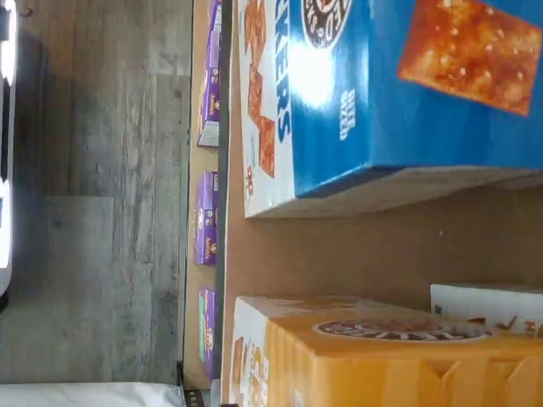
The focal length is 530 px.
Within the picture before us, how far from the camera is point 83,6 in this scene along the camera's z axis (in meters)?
1.05

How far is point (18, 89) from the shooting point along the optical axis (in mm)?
1008

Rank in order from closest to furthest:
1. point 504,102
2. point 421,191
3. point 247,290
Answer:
point 504,102 → point 421,191 → point 247,290

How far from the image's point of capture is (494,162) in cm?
12.7

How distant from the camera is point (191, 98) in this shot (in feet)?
3.31

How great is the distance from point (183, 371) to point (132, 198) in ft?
1.11

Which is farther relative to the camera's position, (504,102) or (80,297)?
(80,297)

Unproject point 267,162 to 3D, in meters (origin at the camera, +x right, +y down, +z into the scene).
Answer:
(-0.002, -0.020, 0.254)

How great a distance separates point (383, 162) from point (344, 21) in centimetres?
5.0

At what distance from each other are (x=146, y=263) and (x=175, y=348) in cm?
17.2

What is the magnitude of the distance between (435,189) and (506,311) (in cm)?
11.6

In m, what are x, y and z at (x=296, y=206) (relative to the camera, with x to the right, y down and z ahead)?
(0.012, 0.001, 0.242)

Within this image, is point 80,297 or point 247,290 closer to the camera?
point 247,290

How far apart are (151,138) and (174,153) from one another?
0.05 metres

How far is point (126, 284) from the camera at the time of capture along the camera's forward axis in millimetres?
1010

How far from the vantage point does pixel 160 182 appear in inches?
40.98

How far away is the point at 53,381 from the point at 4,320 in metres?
0.14

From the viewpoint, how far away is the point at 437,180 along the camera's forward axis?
15.8 cm

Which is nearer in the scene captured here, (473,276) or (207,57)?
(473,276)

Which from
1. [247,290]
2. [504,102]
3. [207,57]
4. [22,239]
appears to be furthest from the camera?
[22,239]

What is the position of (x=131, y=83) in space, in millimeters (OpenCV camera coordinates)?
(-274, -234, 1050)

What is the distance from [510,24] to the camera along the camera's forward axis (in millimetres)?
130

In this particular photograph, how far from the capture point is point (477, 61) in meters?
0.13
